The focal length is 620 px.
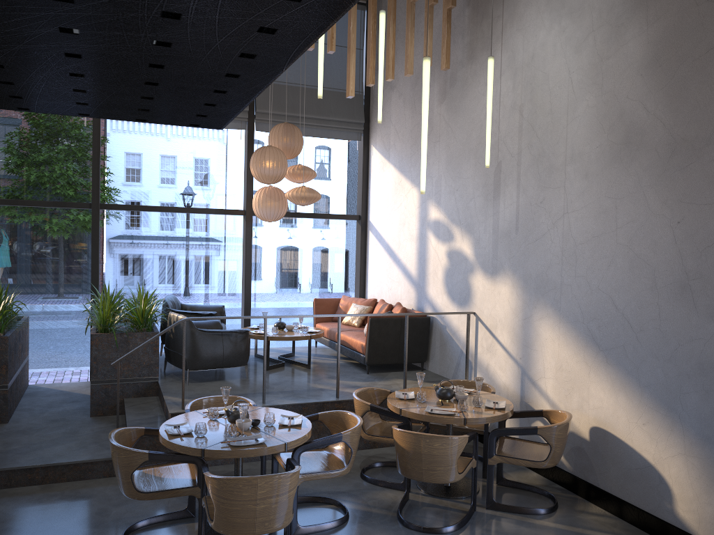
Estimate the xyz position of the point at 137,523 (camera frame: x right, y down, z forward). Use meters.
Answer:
(-1.59, 1.86, 4.49)

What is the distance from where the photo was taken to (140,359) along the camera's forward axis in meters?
6.81

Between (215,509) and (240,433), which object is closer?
(215,509)

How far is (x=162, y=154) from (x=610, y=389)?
899 inches

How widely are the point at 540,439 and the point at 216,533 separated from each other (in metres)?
3.07

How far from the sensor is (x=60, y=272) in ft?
71.0

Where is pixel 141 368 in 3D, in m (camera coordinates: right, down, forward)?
(-2.38, 1.12, 6.82)

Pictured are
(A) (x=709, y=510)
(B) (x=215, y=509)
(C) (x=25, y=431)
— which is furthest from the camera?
(C) (x=25, y=431)

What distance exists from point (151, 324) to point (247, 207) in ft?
8.79

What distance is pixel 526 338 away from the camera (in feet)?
19.7

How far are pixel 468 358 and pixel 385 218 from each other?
2.93 m

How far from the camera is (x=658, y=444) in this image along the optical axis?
180 inches

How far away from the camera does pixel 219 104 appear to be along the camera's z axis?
35.7 inches

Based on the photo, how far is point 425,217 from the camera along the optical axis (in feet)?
26.1

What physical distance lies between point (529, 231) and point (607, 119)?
1.32 m

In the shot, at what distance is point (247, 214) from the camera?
9014 mm

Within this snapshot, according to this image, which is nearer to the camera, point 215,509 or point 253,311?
point 215,509

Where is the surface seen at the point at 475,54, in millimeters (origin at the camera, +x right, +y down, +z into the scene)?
(1320, -2379, 6905)

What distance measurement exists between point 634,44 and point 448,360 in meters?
3.97

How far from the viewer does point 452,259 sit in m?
7.31

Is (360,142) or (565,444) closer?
(565,444)

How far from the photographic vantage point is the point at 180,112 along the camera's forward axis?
974 mm

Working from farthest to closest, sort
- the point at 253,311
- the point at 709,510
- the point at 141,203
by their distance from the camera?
the point at 141,203 > the point at 253,311 > the point at 709,510
